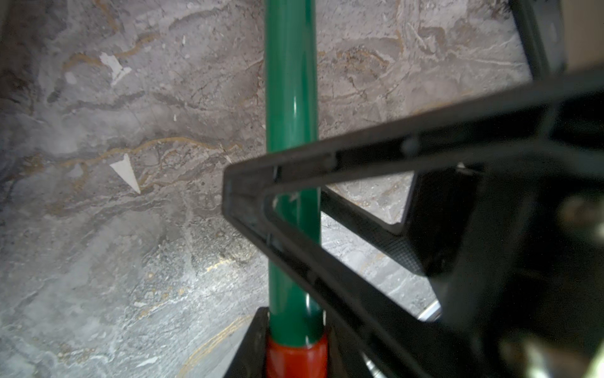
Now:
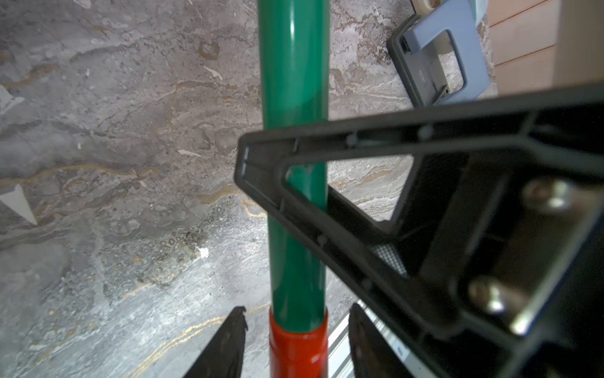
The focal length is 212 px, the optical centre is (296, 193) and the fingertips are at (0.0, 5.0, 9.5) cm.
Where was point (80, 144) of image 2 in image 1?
[176, 116]
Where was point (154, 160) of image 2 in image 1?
[239, 135]
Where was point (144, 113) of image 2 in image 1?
[233, 84]
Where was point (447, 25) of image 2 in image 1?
out of view
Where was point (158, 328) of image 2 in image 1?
[235, 302]
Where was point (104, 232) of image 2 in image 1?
[194, 205]
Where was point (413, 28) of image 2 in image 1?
out of view
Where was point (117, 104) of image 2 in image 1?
[209, 74]
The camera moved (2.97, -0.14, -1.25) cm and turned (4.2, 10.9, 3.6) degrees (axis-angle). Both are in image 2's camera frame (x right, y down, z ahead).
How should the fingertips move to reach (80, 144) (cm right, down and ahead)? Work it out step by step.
In image 1: (176, 116)
Lens distortion: small
Without the rotation = (176, 116) rotated by (-4.2, -10.9, -3.6) degrees = (115, 133)
Shift in x = 115 − 80 = 35 px
Pixels from centre = 115 − 296 = -181 px
Depth = (focal length × move right − pixels from centre × move ahead) / shift = (212 × 2.97 − (-181) × (-1.25)) / 35 = (629.64 − 226.25) / 35 = 403.39 / 35 = 11.5 cm
Right of the camera ≈ -11.8 cm
Down from the camera ≈ -2.5 cm
From the fingertips = (right, down, depth) − fingertips = (-11.8, -2.5, 11.5) − (0.0, 5.0, 9.5) = (-11.8, -7.5, 2.0) cm
Would closing now pinch that exact spot? no
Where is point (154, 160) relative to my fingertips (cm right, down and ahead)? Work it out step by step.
In image 1: (239, 135)
Lens distortion: small
Without the rotation = (239, 135) rotated by (-4.2, -10.9, -3.6) degrees = (191, 153)
Shift in x = 191 − 154 = 37 px
Pixels from centre = 191 − 296 = -105 px
Depth = (focal length × move right − pixels from centre × move ahead) / shift = (212 × 2.97 − (-105) × (-1.25)) / 37 = (629.64 − 131.25) / 37 = 498.39 / 37 = 13.5 cm
Right of the camera = (x − centre x) × depth / focal length = (154 − 296) × 13.5 / 212 = -9.0 cm
Down from the camera = (y − centre y) × depth / focal length = (160 − 193) × 13.5 / 212 = -2.1 cm
From the fingertips = (right, down, depth) − fingertips = (-9.0, -2.1, 13.5) − (0.0, 5.0, 9.5) = (-9.0, -7.1, 4.0) cm
Would closing now pinch that exact spot? no
